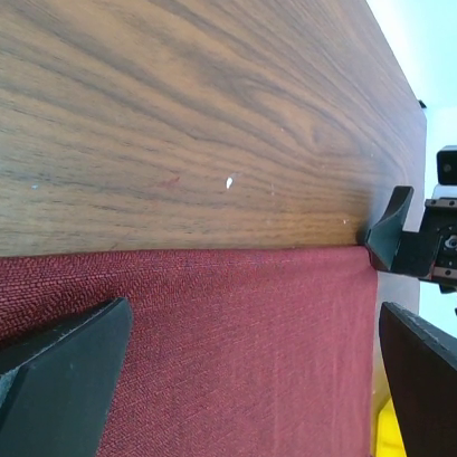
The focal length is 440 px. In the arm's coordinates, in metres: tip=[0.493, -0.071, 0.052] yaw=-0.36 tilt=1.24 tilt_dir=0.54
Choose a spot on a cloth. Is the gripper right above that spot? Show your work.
Cloth: pixel (241, 401)
Going straight down, the gripper lands at: (157, 300)
Offset right in the image ≈ 0.070 m
Offset up in the image ≈ -0.063 m
Image right, in the arm's axes = (cos(yaw), sin(yaw)) = (cos(-0.36), sin(-0.36)) = (0.936, -0.352)
Image up, in the arm's axes = (-sin(yaw), cos(yaw)) = (0.352, 0.936)
Move = offset right * image right + offset up * image up = 0.070 * (0.936, -0.352) + (-0.063) * (0.352, 0.936) = (0.043, -0.084) m
Target = tip + move = (0.493, -0.071) + (0.043, -0.084) = (0.536, -0.155) m
Distance to move = sqrt(0.043^2 + (-0.084)^2) = 0.094 m
Lined up (within 0.02 m)? 0.094 >= 0.02, so no
